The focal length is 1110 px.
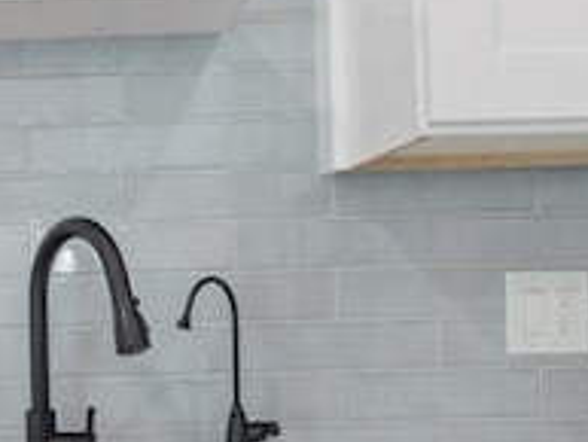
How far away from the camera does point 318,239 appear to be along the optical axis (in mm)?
1705

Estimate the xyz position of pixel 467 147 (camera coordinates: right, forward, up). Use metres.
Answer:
(0.21, 1.50, 0.09)

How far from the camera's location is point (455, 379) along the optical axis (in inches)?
68.3

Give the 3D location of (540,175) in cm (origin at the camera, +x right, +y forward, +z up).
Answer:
(35, 177, 6)

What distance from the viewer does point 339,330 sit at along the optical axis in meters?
1.70

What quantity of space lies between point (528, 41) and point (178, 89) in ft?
1.69

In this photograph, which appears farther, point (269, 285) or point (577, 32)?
point (269, 285)

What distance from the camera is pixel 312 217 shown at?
5.59 feet

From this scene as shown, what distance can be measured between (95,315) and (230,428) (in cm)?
26

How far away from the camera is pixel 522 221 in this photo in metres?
1.77

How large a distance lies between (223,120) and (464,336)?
18.9 inches

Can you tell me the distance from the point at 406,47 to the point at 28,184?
22.8 inches

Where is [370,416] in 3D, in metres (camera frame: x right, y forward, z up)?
(0.11, 1.71, -0.29)

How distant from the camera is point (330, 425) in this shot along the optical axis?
5.55ft

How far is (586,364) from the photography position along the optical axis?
5.84 feet

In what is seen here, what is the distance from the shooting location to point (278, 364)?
1.68m

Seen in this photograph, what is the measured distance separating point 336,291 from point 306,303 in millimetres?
49

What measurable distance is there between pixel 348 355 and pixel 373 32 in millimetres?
477

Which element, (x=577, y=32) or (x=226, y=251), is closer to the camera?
(x=577, y=32)

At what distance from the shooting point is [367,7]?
62.1 inches
